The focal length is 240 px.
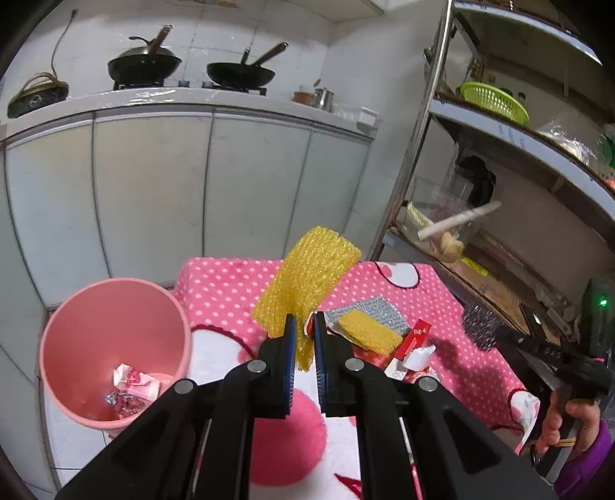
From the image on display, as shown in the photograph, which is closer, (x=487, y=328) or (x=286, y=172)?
(x=487, y=328)

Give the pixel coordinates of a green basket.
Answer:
(494, 102)

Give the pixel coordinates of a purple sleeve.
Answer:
(586, 464)

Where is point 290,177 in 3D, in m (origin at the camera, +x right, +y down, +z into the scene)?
(-0.062, -0.336, 0.905)

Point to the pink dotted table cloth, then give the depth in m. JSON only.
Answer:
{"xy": [223, 285], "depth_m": 0.323}

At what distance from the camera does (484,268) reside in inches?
22.20

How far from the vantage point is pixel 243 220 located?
2.947 feet

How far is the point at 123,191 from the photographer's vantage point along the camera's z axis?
0.55 meters

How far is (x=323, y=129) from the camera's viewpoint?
85.1cm

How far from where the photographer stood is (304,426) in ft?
0.63

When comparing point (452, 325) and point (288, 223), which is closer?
point (452, 325)

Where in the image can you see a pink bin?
[77,331]

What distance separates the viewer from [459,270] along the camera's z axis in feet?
1.64

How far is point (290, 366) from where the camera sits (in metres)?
0.08

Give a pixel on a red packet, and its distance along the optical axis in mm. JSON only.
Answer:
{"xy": [417, 335], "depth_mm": 281}

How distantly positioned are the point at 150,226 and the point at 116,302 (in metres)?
0.50

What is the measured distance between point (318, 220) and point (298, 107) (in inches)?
21.64

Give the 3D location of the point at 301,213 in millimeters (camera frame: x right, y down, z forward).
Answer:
(-21, -216, 1050)

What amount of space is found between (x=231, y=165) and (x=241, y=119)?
0.536ft

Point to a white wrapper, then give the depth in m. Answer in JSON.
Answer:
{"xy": [419, 356], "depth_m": 0.208}

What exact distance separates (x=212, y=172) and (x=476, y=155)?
0.95m

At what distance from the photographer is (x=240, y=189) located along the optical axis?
81.2 centimetres

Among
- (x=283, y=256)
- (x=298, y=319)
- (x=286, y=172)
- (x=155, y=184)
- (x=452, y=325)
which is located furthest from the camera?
(x=283, y=256)
